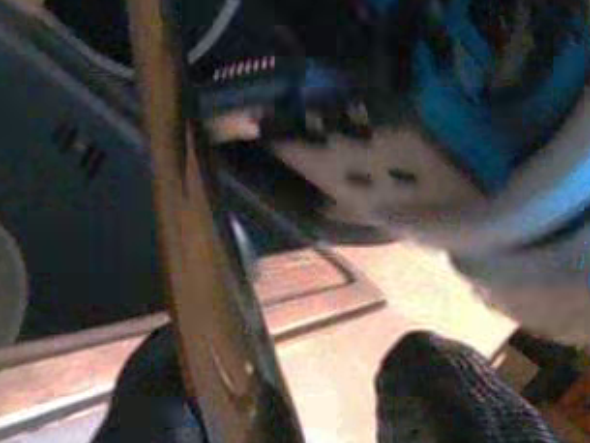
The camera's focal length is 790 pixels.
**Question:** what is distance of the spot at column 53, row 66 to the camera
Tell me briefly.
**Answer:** Maybe 509 millimeters.

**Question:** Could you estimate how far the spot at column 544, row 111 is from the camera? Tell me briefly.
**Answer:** I'd say 142 millimeters.

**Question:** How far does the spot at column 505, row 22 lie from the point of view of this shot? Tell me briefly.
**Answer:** It's roughly 131 millimeters from the lens.

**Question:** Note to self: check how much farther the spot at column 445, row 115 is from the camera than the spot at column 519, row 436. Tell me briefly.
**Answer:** Around 54 millimeters, I think.

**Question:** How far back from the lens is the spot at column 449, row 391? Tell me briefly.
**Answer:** I'd say 84 millimeters.

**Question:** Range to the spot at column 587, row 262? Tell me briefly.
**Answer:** Estimated at 170 millimeters.

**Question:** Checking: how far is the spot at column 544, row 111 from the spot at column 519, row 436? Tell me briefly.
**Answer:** The distance is about 82 millimeters.

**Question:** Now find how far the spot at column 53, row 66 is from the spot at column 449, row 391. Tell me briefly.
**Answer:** Around 475 millimeters.

